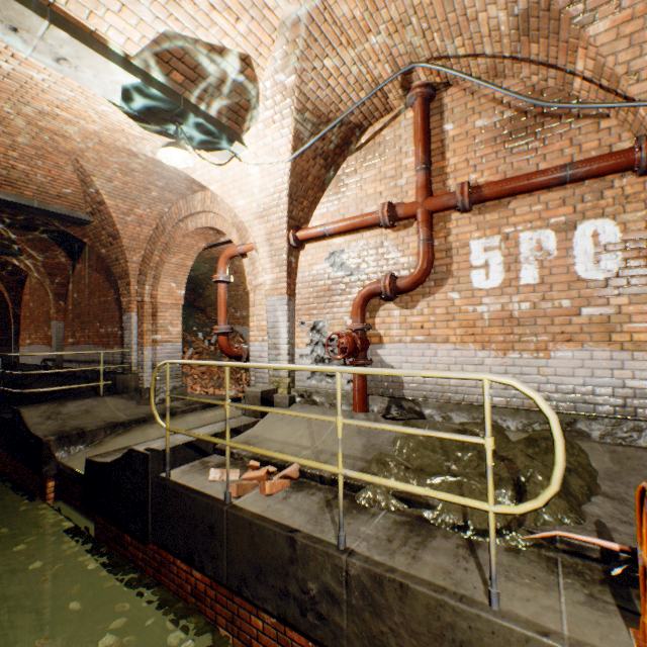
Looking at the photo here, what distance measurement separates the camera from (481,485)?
9.25ft

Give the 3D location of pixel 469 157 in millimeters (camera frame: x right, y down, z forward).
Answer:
(1829, -2082, 4051)

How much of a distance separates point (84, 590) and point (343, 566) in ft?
17.8

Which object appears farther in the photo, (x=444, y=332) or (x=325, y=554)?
(x=444, y=332)

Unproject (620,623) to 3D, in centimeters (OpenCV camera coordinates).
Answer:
(158, 159, 172)

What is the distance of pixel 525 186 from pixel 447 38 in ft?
5.88

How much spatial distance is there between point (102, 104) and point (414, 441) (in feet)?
18.6

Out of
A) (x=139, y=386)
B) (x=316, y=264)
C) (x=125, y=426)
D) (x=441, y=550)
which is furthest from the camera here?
(x=139, y=386)

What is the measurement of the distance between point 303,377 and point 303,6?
4.56 meters

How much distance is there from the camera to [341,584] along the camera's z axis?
2.29 m

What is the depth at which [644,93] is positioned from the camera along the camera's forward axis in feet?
9.23

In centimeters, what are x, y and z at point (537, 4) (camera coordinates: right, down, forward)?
(184, -275, 279)

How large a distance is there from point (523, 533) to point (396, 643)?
3.84ft

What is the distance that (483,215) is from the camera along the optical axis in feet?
13.0

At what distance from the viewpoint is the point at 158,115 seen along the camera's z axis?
13.0 ft

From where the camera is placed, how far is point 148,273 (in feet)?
26.1

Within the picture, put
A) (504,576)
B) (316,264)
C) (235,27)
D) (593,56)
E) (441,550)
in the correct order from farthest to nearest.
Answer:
(316,264), (235,27), (593,56), (441,550), (504,576)

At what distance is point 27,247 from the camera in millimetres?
9672

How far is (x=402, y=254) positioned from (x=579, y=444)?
9.51 ft

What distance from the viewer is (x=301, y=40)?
340cm

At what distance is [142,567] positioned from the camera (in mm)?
3826

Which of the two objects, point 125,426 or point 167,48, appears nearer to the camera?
point 167,48

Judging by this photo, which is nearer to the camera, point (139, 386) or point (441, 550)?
point (441, 550)
